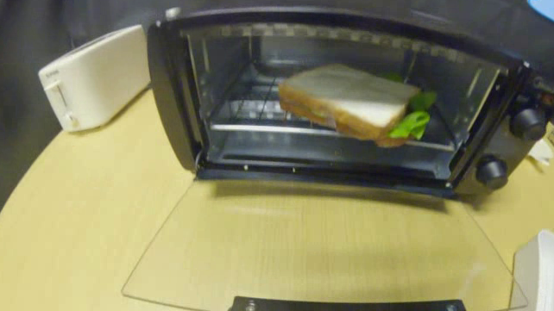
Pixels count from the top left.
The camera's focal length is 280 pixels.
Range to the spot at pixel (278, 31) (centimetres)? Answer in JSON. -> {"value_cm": 18.0}
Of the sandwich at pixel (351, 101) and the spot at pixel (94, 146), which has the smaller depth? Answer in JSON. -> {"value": "sandwich at pixel (351, 101)"}
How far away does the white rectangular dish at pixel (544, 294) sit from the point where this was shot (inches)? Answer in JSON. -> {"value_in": 4.9}
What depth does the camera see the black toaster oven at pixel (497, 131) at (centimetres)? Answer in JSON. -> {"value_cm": 19.1}
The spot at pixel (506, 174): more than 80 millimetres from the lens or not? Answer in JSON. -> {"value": true}
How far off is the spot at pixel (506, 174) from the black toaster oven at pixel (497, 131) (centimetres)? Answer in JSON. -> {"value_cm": 5.5}
